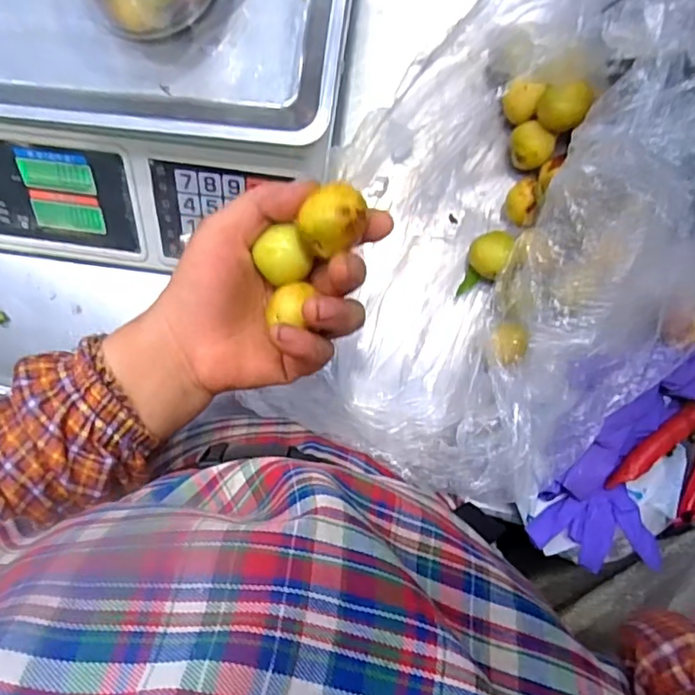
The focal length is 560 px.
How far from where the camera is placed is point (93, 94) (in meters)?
0.365

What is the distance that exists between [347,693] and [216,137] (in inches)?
12.63

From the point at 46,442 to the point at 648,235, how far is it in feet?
1.158

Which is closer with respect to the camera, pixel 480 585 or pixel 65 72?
pixel 480 585

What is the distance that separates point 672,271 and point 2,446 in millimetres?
434

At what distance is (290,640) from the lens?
148mm

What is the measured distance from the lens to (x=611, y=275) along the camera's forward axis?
35.2cm

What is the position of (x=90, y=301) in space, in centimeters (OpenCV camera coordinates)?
(-21.7, -3.5, 46.3)

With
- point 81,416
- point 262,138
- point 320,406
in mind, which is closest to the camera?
point 81,416

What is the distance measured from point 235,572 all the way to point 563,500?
0.323 meters

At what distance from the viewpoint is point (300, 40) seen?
14.64 inches

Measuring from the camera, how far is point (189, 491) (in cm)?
25.5

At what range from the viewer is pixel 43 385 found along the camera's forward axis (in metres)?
0.282

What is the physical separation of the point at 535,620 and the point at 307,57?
0.334 meters

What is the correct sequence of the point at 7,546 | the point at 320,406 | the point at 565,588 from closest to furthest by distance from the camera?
1. the point at 7,546
2. the point at 320,406
3. the point at 565,588

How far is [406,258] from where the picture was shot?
1.468ft

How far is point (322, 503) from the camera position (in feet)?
0.649

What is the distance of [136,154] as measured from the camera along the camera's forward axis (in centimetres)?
39.3

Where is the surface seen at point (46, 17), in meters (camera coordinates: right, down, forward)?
(-0.195, -0.206, 0.377)

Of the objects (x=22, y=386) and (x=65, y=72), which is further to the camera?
(x=65, y=72)

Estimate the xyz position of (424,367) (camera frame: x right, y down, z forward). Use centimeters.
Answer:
(5.7, 2.0, 44.8)

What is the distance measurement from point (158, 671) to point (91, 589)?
0.117ft

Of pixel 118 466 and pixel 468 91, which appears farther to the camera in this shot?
pixel 468 91
